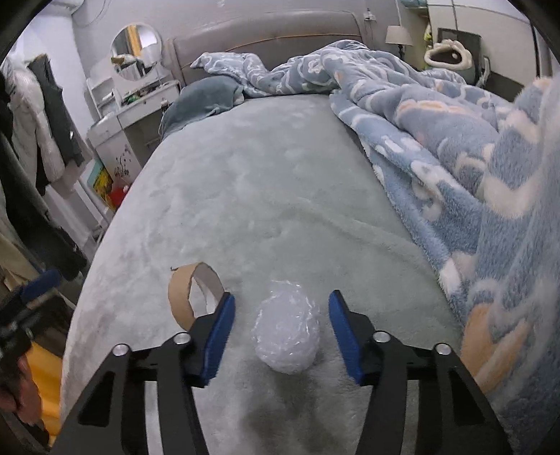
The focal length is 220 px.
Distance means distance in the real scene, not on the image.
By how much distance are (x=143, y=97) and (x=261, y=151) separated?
1395 mm

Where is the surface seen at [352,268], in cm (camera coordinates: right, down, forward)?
(5.6, 3.1, 16.3)

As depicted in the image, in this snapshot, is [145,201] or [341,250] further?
[145,201]

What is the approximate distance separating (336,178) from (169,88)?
1471 mm

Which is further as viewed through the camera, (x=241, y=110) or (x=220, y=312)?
(x=241, y=110)

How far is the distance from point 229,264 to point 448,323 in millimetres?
183

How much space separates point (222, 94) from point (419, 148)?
2.835 feet

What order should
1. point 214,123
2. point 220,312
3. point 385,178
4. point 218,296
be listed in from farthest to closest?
point 214,123, point 385,178, point 218,296, point 220,312

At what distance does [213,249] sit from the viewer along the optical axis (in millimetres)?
211

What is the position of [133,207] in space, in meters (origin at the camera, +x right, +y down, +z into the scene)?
(-0.271, -0.040, 0.342)

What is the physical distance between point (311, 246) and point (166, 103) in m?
1.51

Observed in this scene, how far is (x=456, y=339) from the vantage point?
0.314 ft

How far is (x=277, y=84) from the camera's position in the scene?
76.2cm

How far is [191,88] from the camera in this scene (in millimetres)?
823

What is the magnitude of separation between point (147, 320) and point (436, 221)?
0.27m

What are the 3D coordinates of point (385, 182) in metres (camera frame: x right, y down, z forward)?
(0.115, -0.050, 0.220)

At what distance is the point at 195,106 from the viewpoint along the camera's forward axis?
0.80 meters

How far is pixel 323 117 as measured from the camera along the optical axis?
1.503 ft

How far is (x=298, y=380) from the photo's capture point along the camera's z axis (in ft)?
0.36

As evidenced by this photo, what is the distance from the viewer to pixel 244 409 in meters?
0.10

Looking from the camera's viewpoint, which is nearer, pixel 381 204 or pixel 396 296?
pixel 396 296

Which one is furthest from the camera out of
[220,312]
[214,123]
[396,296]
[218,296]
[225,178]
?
[214,123]

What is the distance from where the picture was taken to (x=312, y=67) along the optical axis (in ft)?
1.98
